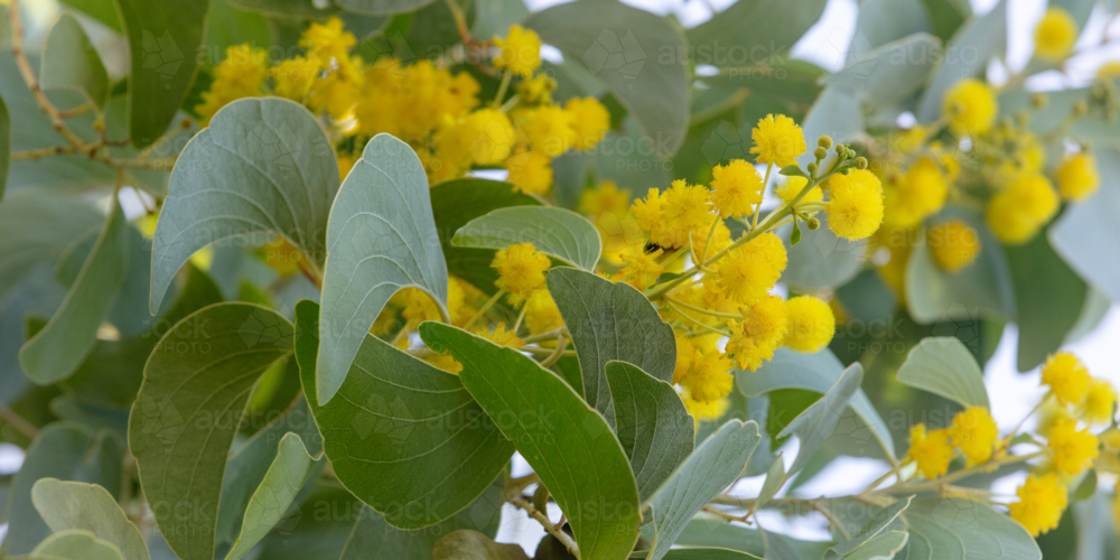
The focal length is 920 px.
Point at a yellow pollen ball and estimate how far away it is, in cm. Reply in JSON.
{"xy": [752, 269], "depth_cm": 11.6}
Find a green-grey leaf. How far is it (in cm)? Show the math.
Position in the image: (375, 253)
Endpoints: (324, 403), (407, 146)
Size in pixels = √((407 − 324)² + (403 − 146)²) = 270 px
Actual size ≈ 3.2 cm
Distance = focal length × actual size ÷ size in pixels = 920 × 3.2 ÷ 270 = 10.9 cm
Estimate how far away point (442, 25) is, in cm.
19.5
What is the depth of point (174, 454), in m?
0.133
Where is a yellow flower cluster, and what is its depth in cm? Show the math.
Position in the image: (421, 105)
Endpoints: (216, 68), (603, 136)
Size in pixels = √((603 − 216)² + (136 − 68)²) = 393 px
Actual size ≈ 6.7 cm
Distance = focal length × actual size ÷ size in pixels = 920 × 6.7 ÷ 393 = 15.7 cm
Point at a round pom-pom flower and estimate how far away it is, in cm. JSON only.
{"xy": [855, 204], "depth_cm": 11.4}
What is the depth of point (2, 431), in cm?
22.1
